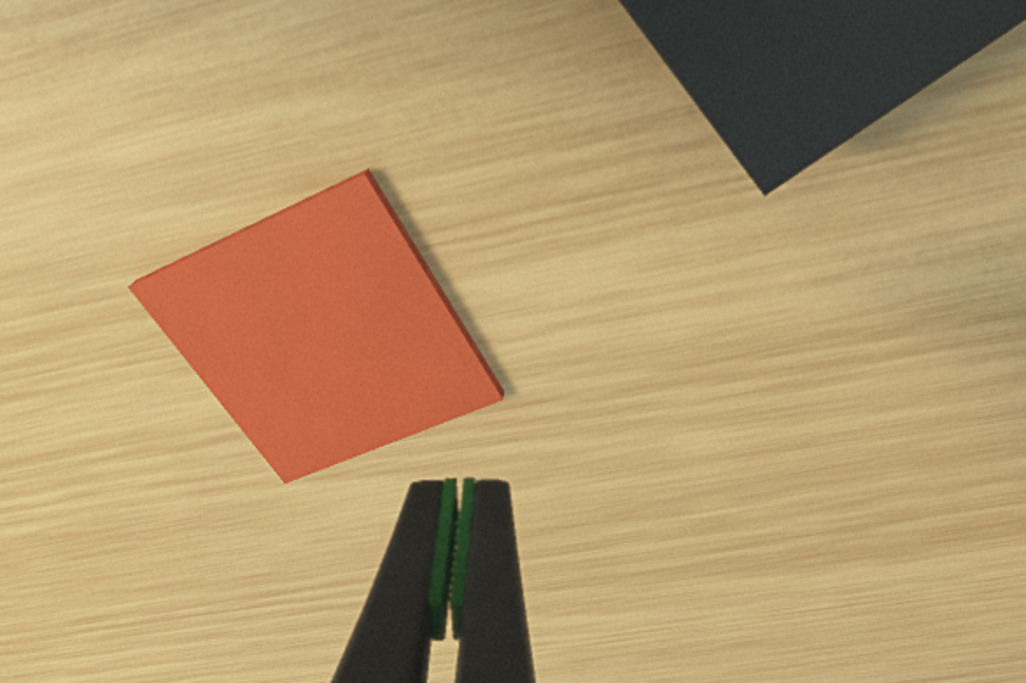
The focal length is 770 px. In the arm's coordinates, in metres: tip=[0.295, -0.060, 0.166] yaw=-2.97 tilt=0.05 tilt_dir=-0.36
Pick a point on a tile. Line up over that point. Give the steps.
Tile: pixel (321, 330)
Going straight down, the gripper lands at: (508, 231)
Gap right in the picture ≈ -0.046 m
Gap up in the picture ≈ -0.026 m
Picture right, in the arm's axes = (cos(yaw), sin(yaw)) = (cos(-2.97), sin(-2.97)) = (-0.985, -0.171)
Picture up, in the arm's axes = (-sin(yaw), cos(yaw)) = (0.171, -0.985)
Move = gap right · picture right + gap up · picture up = -0.046 · (-0.985, -0.171) + (-0.026) · (0.171, -0.985) = (0.041, 0.033) m
Target = tip + move = (0.295, -0.060) + (0.041, 0.033) = (0.336, -0.027) m
Length of the move = √(0.041² + 0.033²) = 0.053 m
Lined up to begin with (within 0.02 m)? 0.053 ≥ 0.02, so no
